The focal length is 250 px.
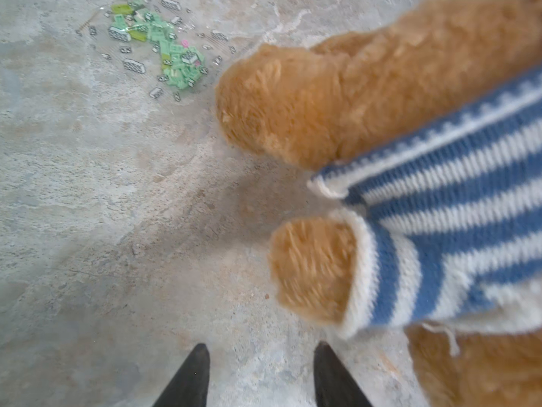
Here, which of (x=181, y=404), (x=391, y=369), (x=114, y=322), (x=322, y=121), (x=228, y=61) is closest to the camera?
(x=181, y=404)

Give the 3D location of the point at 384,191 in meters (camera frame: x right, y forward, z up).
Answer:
(0.038, 0.089, 0.004)

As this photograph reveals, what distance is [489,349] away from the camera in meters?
0.098

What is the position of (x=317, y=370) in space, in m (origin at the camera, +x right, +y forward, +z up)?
(0.016, 0.088, -0.054)

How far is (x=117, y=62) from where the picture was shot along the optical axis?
0.219m

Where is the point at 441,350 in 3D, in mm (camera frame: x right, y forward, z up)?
(75, 114, -61)

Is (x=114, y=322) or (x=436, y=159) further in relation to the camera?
(x=114, y=322)

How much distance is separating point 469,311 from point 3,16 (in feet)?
1.127

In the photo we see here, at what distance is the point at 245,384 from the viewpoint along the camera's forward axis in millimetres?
173

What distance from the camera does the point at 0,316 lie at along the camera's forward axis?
0.136m

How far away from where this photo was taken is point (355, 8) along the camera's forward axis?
0.419 m

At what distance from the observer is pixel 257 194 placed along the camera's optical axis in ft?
0.752

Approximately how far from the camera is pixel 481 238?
7.8 cm

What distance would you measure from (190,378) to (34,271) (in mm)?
144

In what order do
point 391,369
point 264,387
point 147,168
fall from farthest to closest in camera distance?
point 391,369 > point 147,168 > point 264,387

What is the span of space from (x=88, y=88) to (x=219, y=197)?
0.133 metres

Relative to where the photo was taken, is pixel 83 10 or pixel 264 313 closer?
pixel 264 313

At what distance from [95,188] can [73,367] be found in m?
0.107

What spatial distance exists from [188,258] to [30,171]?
12.0 cm

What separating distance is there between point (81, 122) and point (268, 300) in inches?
7.62

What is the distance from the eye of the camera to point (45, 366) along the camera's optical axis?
0.137 m

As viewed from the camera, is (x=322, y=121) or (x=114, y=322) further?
(x=114, y=322)

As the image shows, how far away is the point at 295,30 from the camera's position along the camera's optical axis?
0.337 m
